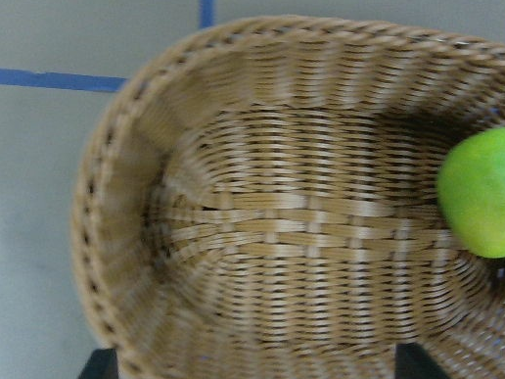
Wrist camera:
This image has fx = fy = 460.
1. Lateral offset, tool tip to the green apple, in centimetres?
Right 15.0 centimetres
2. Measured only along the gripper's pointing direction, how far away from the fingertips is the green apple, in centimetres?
12.5 centimetres
